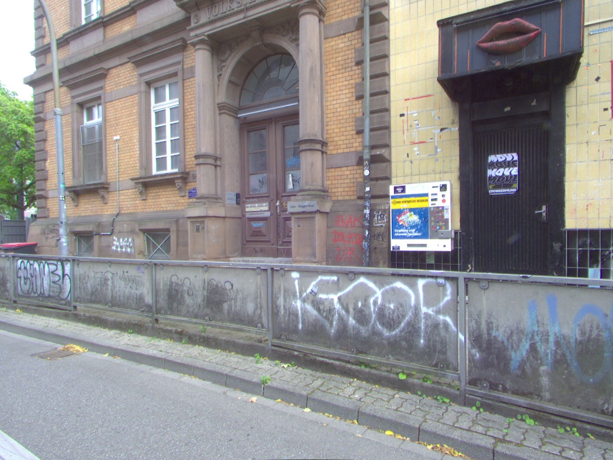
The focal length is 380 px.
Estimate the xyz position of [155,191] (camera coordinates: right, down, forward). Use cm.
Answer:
(-379, -93, 949)

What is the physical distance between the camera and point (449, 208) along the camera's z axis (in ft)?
17.8

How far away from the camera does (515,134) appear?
5806 mm

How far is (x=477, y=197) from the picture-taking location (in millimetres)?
6060

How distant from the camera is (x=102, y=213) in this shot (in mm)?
10582

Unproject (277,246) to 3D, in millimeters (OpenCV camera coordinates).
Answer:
(-644, 358, 8282)

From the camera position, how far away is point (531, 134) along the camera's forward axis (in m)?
5.68

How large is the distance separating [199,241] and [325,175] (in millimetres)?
3109

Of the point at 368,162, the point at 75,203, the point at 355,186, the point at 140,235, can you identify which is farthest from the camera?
the point at 75,203

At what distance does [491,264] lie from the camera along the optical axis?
5.95 m

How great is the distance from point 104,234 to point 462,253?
8985 millimetres

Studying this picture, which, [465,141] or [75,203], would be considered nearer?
[465,141]

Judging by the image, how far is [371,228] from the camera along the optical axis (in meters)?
6.45

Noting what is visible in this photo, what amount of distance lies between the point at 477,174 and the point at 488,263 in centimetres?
137

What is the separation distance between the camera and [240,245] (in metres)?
8.73

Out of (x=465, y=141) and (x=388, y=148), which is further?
(x=388, y=148)

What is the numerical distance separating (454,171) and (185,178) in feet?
19.4

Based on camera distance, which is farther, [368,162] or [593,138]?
[368,162]

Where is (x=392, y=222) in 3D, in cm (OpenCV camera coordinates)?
(139, -12, 611)

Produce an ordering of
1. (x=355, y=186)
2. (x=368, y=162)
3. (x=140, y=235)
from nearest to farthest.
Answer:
1. (x=368, y=162)
2. (x=355, y=186)
3. (x=140, y=235)

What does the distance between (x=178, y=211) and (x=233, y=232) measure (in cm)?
159

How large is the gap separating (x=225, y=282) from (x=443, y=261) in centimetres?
348

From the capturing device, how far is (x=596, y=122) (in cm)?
515
